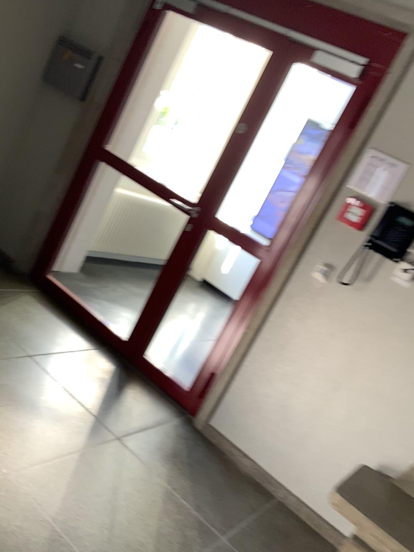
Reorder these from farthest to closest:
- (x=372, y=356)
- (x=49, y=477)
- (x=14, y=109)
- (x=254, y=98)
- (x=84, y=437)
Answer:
(x=14, y=109) → (x=254, y=98) → (x=372, y=356) → (x=84, y=437) → (x=49, y=477)

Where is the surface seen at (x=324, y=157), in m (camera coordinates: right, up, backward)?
(0.62, 0.63, -3.09)

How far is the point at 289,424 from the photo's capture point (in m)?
3.06

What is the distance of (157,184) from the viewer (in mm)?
3787

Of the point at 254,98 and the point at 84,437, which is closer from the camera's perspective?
the point at 84,437

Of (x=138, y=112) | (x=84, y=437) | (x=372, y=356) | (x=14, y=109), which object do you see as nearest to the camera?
(x=84, y=437)

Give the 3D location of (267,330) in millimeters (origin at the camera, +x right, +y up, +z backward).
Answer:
(331, -295, -3145)

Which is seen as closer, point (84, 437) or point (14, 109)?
point (84, 437)

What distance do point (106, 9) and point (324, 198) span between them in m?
2.07

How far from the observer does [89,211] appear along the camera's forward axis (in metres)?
4.48

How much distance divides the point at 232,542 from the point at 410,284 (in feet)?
4.76

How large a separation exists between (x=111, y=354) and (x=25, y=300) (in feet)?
2.23

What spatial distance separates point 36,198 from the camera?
417cm

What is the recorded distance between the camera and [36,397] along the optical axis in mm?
2800

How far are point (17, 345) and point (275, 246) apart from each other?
1527 millimetres

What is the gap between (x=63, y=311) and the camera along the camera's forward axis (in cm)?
386

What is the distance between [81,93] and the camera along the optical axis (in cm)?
389

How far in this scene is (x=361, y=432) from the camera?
287 cm

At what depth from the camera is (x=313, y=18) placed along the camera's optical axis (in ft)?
10.4

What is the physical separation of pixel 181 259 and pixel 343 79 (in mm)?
1369

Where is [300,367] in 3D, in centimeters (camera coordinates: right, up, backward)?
(49, -49, -305)

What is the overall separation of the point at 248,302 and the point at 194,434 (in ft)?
2.64

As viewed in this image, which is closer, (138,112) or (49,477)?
(49,477)
